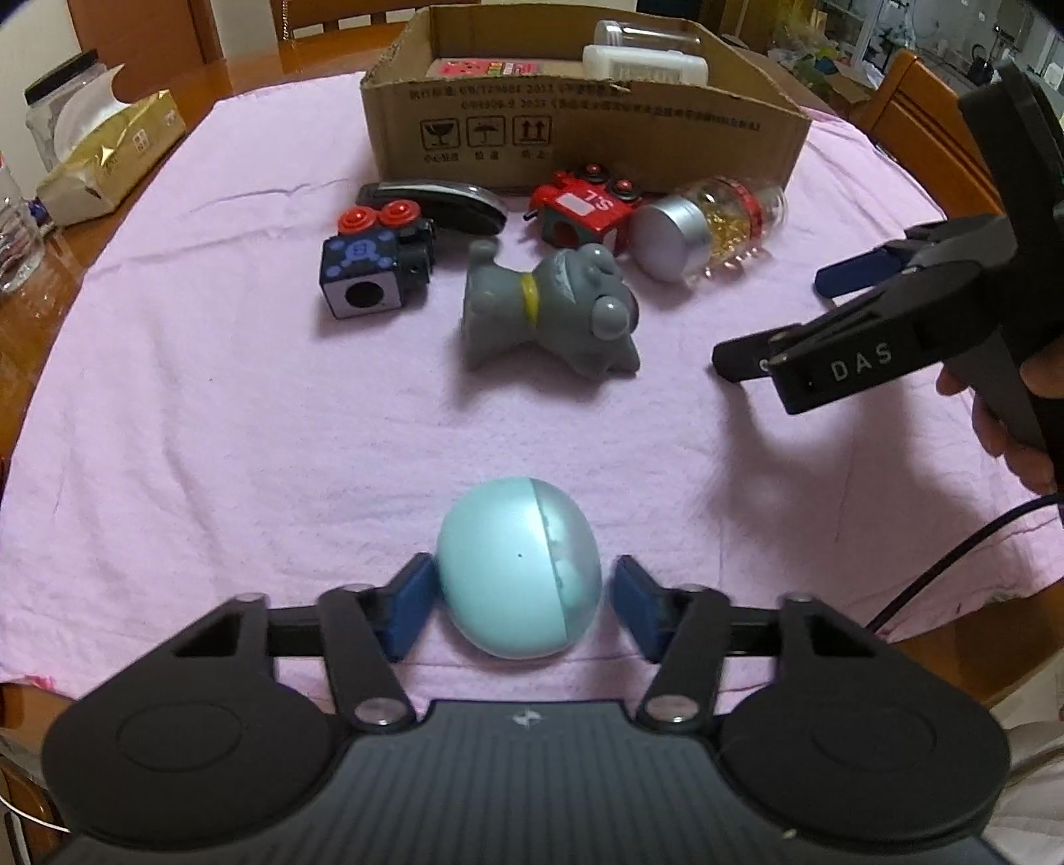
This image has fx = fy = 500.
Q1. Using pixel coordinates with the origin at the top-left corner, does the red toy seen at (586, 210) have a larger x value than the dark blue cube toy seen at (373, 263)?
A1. yes

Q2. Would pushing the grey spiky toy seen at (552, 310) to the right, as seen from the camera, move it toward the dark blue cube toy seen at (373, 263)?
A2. no

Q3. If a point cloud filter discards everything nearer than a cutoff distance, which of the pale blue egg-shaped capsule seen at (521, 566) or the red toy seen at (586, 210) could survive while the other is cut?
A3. the red toy

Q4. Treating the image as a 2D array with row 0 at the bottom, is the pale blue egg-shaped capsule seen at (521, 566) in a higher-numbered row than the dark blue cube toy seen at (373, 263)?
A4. no

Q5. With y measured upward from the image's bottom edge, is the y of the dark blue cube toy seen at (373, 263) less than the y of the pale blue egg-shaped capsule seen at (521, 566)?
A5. no

